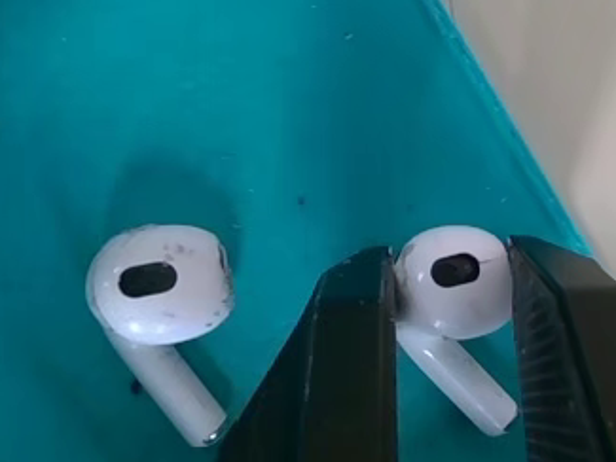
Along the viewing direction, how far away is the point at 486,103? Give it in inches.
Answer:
4.8 in.
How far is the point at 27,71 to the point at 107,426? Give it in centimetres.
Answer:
5.9 cm.
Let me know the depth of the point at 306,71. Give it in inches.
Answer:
4.7 in.
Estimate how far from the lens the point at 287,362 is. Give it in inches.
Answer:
2.9 in.
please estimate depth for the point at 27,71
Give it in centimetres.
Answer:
12.3 cm.
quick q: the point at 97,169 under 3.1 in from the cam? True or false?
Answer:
False.
